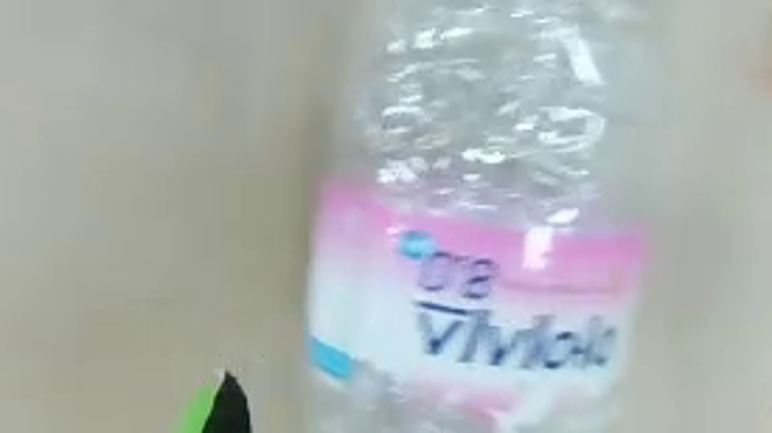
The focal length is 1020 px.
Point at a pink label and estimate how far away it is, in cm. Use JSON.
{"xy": [495, 319], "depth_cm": 16.3}
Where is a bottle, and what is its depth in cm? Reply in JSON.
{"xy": [478, 234], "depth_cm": 16.4}
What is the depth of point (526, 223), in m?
0.165
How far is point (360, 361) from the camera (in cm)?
16.9
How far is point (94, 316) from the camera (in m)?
0.195
